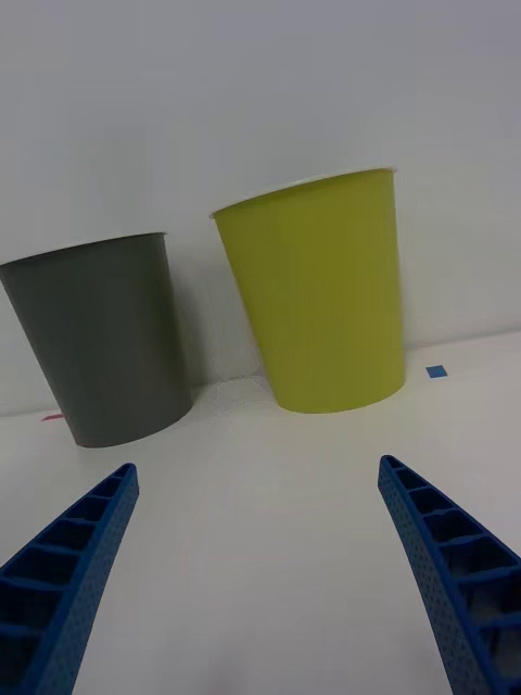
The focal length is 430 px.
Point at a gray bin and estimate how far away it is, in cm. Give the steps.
Pixel: (102, 338)
Edge pixels: (79, 246), (119, 444)
Span in the image = sqrt((119 - 79)**2 + (444 - 246)**2) = 202 px
Physical span ~ 22.9 cm
Distance = focal length * physical span / span in the image = 430 * 22.9 / 202 = 48.7 cm
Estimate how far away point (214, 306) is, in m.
0.633
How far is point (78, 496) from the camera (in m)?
0.401
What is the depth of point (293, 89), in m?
0.531
